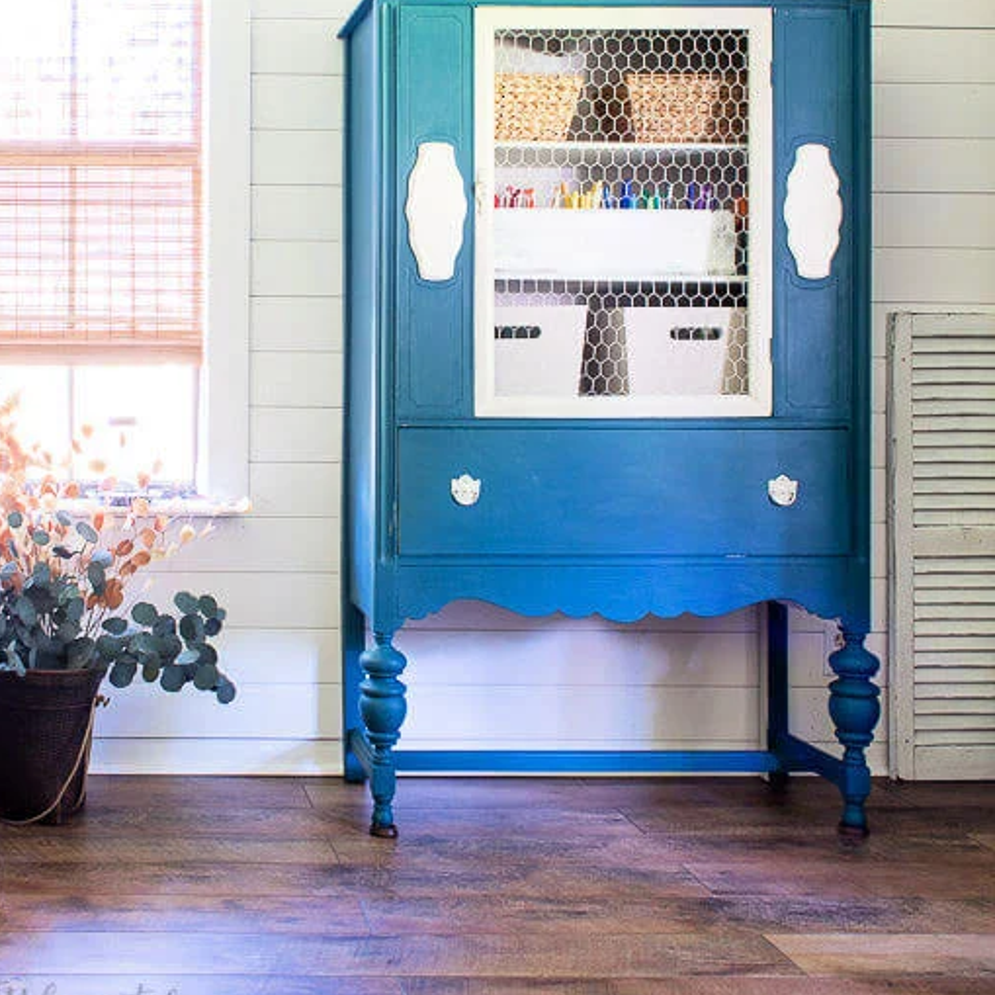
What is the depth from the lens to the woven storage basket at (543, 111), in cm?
352.0
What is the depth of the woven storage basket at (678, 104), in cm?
353.1
